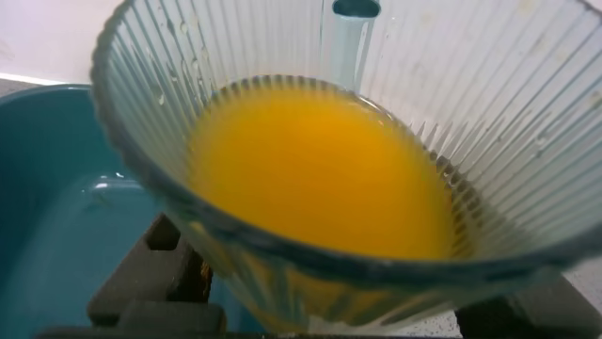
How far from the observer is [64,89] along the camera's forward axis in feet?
0.65

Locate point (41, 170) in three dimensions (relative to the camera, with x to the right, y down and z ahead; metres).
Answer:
(-0.187, -0.001, 0.219)

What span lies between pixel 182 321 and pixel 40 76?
1.109 feet

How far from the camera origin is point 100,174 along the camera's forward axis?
0.25 m

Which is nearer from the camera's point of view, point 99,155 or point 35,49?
point 99,155

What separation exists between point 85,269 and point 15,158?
8.8 centimetres

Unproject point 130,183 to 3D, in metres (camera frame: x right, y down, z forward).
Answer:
(-0.142, 0.009, 0.256)

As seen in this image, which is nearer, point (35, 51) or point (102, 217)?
point (102, 217)

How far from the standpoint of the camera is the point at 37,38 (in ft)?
0.84

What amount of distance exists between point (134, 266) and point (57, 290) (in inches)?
7.61

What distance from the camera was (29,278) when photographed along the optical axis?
8.14 inches

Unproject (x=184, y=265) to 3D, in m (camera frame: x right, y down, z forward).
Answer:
(-0.028, 0.023, 0.075)

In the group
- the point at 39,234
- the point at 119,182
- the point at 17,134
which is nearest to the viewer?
the point at 17,134

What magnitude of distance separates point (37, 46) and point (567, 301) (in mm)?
372

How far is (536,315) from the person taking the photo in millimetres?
65

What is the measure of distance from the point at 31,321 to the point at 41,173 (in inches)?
3.91

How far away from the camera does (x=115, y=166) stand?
24.9 cm

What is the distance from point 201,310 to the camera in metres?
0.06

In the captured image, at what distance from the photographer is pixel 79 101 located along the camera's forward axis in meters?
0.21

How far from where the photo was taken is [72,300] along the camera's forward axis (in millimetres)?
207

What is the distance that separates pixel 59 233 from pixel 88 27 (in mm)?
167

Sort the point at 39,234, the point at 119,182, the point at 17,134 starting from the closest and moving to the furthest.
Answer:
the point at 17,134
the point at 39,234
the point at 119,182

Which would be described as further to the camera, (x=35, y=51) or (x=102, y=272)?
(x=35, y=51)
